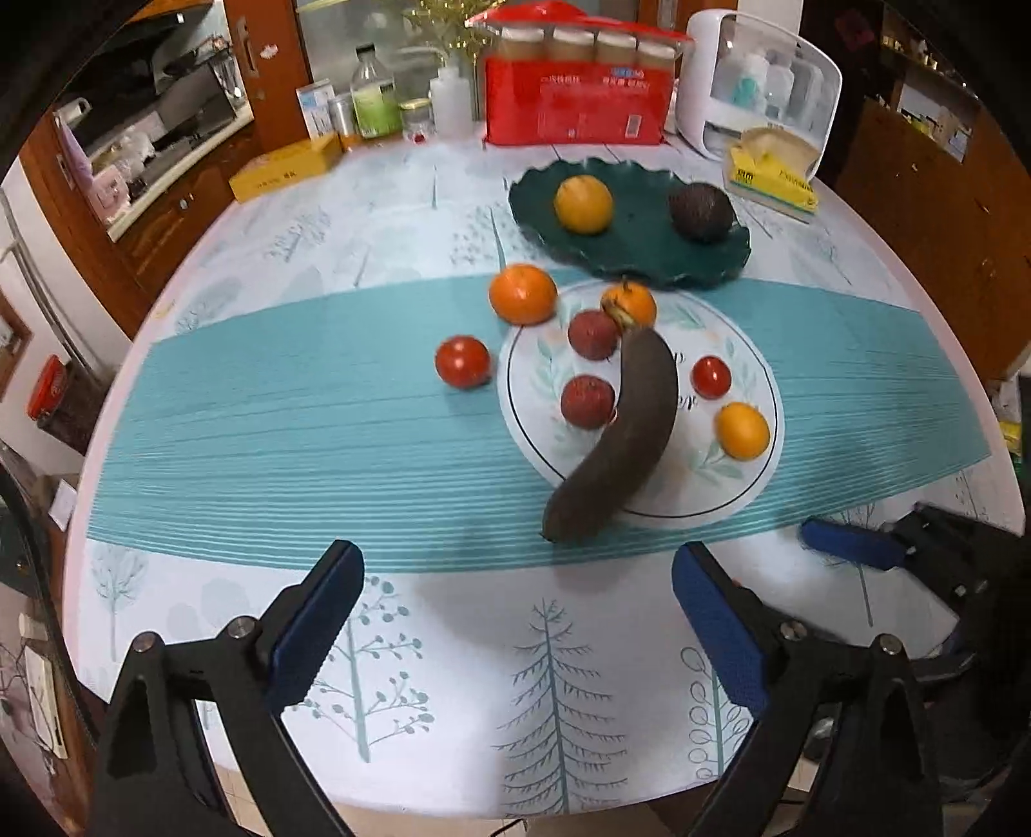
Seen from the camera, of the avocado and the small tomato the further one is the avocado.
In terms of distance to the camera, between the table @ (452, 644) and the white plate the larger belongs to the white plate.
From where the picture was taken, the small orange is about 24.0 centimetres away.
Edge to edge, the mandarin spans 4.6 centimetres.
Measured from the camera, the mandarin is 24.5 centimetres away.
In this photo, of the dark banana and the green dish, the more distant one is the green dish.
